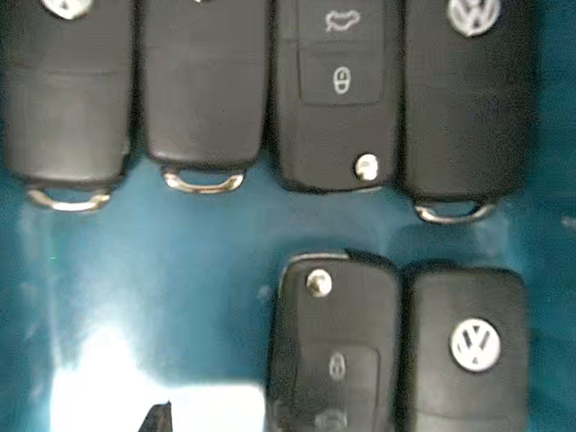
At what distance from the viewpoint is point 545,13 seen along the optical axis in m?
0.10

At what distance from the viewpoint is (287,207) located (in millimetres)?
110

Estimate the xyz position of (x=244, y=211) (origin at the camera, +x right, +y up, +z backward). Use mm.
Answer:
(-12, 1, -108)

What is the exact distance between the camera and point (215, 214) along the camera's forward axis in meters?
0.11

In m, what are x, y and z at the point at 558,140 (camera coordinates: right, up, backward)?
(0.058, 0.016, -0.099)

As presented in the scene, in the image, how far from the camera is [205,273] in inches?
4.34

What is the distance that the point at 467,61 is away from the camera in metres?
0.09

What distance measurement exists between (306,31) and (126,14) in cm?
3.8

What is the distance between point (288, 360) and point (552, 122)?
0.253 ft

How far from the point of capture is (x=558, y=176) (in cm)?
10.0

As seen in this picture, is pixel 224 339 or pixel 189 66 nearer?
pixel 189 66

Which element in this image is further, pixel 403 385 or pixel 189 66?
pixel 403 385

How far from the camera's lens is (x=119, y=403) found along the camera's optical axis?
111 mm

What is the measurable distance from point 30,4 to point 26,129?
0.02m

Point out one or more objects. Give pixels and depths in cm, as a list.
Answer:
- buttoned key [346,347]: 10.0 cm

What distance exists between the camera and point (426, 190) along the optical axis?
0.10 meters

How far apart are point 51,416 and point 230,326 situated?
0.170ft
